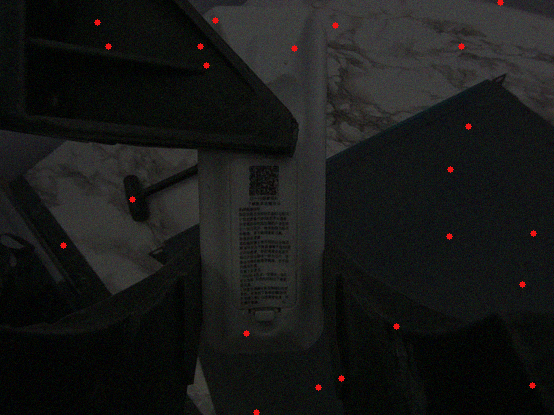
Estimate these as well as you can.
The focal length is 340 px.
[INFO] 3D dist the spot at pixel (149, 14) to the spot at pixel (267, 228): 0.080 m
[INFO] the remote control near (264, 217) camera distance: 0.123 m
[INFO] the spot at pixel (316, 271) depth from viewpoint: 0.130 m
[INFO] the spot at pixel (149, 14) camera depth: 0.106 m
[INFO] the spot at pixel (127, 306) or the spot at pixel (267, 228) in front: the spot at pixel (127, 306)
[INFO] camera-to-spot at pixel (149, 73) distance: 0.108 m
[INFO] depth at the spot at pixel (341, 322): 0.110 m
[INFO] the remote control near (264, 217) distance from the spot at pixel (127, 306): 0.056 m
